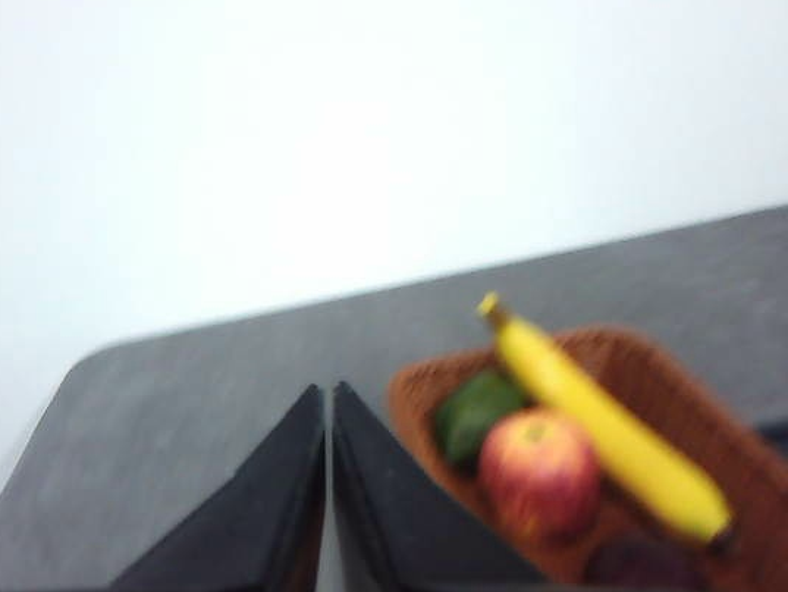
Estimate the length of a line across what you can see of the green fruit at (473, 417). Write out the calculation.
Actual size ≈ 7.2 cm
Endpoints: (443, 455), (507, 376)
Size in the image = sqrt((507 - 443)^2 + (455 - 376)^2) = 102 px
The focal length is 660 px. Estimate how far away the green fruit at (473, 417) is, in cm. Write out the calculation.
Depth = focal length * actual size / size in the image = 660 * 7.2 / 102 = 46.6 cm
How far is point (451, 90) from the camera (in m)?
0.701
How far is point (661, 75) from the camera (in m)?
0.723
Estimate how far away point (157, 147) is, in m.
0.688
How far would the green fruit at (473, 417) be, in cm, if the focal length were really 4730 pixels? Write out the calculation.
Depth = focal length * actual size / size in the image = 4730 * 7.2 / 102 = 333.9 cm
